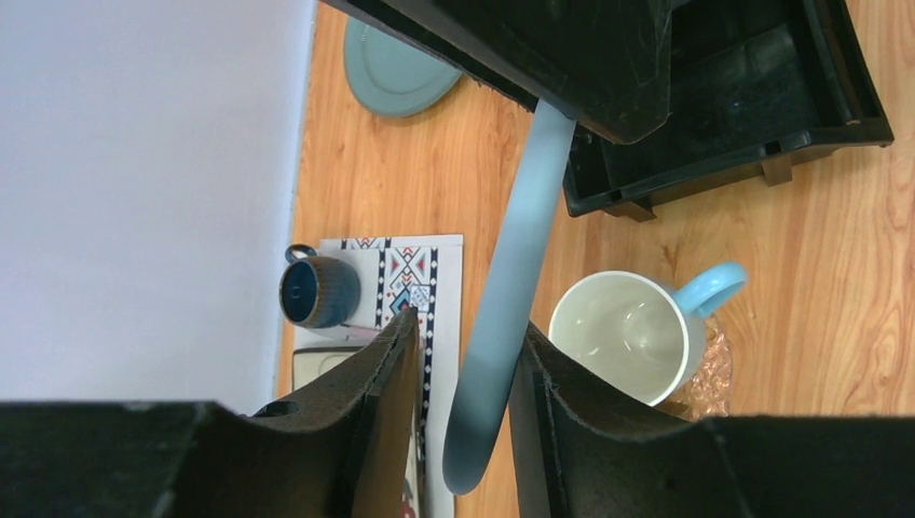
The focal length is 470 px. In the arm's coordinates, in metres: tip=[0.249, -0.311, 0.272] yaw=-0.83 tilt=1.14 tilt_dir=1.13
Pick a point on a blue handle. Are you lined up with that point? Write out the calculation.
Blue handle: at (707, 291)
Spot straight below the gripper: (668, 319)
Offset right in the image ≈ 0.041 m
Offset up in the image ≈ 0.015 m
Image right, in the arm's axes = (cos(yaw), sin(yaw)) = (cos(-0.83), sin(-0.83)) = (0.675, -0.738)
Image up, in the arm's axes = (-sin(yaw), cos(yaw)) = (0.738, 0.675)
Move = offset right · image right + offset up · image up = 0.041 · (0.675, -0.738) + 0.015 · (0.738, 0.675) = (0.039, -0.020) m
Goal = tip + move = (0.249, -0.311) + (0.039, -0.020) = (0.288, -0.331) m
Distance to move = √(0.039² + (-0.020)²) = 0.044 m
Lined up (within 0.02 m)? 0.044 ≥ 0.02, so no
